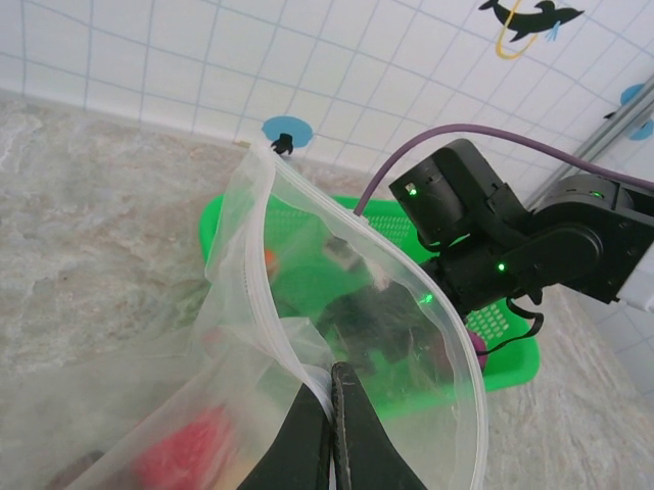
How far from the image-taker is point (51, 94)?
568mm

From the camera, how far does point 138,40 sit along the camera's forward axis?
539 mm

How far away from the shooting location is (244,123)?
666 mm

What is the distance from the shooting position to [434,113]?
727 mm

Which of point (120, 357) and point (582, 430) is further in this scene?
point (582, 430)

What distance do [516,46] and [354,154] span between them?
1.059ft

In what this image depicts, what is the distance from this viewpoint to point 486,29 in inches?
24.56

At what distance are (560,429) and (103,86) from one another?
0.80m

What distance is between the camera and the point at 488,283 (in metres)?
0.30

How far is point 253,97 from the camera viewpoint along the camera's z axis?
635 mm

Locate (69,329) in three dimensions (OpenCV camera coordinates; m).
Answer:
(-0.237, 0.076, 0.367)

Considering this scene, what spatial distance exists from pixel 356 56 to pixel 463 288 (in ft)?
1.49

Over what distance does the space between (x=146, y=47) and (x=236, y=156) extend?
191mm

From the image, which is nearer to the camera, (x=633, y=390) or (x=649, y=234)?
(x=649, y=234)

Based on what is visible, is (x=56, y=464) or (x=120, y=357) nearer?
(x=56, y=464)

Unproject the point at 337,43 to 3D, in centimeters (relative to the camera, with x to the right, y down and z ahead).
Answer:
(1.8, -30.5, 59.7)

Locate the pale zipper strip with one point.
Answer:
[251,278]

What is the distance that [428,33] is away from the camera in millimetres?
612
